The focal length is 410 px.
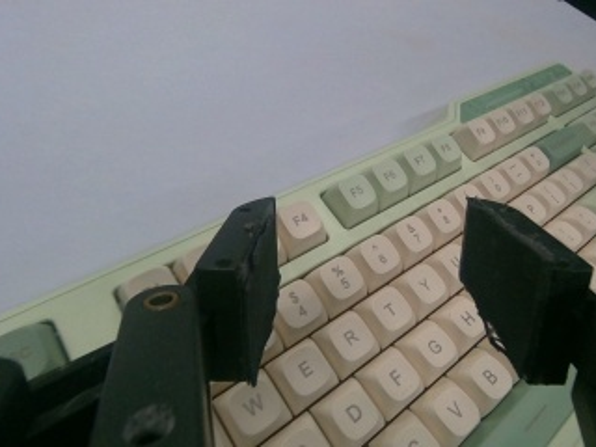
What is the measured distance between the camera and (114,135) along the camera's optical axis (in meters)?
0.216

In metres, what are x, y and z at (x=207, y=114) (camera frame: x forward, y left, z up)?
(0.234, 0.051, 0.062)

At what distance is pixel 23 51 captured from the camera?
0.243 meters

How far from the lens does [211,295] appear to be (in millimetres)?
73

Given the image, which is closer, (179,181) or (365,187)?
(365,187)

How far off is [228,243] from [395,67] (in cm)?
25.7

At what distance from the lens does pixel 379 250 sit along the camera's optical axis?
152 mm

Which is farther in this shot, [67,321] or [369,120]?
[369,120]

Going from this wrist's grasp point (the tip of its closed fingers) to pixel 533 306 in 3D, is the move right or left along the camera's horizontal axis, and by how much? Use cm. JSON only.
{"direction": "right", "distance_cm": 2.4}

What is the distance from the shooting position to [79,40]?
0.256m

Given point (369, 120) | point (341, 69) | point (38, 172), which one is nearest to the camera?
point (38, 172)

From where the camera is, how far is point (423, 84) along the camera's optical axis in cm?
28.5

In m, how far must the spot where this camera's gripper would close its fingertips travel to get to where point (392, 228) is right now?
0.053

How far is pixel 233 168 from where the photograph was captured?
21.4cm

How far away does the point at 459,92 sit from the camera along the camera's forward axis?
28.7 cm

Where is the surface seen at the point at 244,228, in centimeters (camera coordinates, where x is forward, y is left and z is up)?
(8.7, 1.1, -0.1)

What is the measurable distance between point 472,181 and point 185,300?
0.154 meters

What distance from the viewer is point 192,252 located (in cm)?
13.4

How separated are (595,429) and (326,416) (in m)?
0.075

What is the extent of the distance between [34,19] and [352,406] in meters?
0.291

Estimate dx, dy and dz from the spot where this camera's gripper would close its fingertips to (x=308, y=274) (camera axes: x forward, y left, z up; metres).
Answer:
(0.040, 0.015, -0.017)

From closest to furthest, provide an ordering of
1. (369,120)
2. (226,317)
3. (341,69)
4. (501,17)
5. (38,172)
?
1. (226,317)
2. (38,172)
3. (369,120)
4. (341,69)
5. (501,17)

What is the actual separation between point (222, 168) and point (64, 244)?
79 millimetres

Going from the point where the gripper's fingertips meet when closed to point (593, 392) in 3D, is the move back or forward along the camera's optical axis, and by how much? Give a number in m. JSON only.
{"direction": "back", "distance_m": 0.047}

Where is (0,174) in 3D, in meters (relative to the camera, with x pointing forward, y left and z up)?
(0.192, 0.133, 0.022)

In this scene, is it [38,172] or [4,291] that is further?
[38,172]

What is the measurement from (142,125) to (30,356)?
5.52 inches
